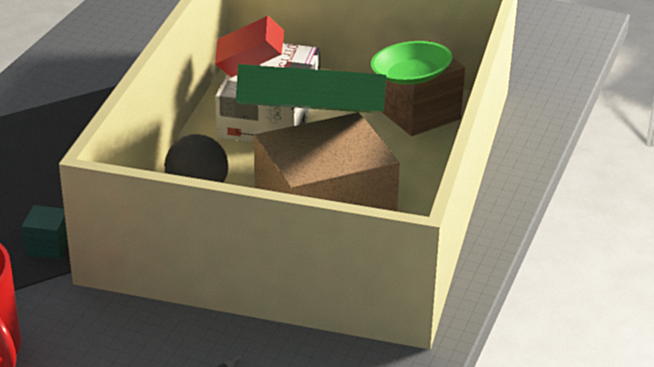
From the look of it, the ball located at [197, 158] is 1.2 m from the camera.
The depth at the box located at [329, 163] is 1.2 m.
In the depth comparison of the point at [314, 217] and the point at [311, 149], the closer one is the point at [314, 217].
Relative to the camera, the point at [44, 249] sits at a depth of 1.2 m.
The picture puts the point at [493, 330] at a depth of 2.5 m.
